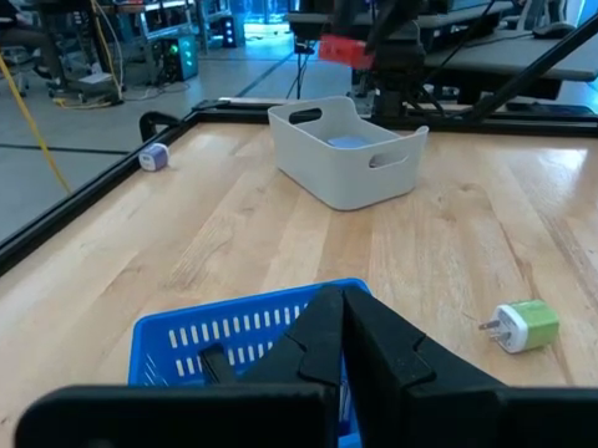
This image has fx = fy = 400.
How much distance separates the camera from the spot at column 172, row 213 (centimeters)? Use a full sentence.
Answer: Relative to the camera, the spot at column 172, row 213 sits at a depth of 48.9 cm.
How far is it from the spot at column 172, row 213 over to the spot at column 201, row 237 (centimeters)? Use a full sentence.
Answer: In the real scene, the spot at column 172, row 213 and the spot at column 201, row 237 are separated by 6.9 cm, point to point.
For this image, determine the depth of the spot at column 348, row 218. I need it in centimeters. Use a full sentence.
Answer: Measured from the camera, the spot at column 348, row 218 is 47.0 cm away.
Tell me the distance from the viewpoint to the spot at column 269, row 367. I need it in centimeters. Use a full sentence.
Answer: Seen from the camera, the spot at column 269, row 367 lies at a depth of 6.3 cm.
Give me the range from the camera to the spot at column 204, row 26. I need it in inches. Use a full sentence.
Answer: The spot at column 204, row 26 lies at roughly 207.8 in from the camera.
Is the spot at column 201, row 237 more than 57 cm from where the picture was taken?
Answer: no
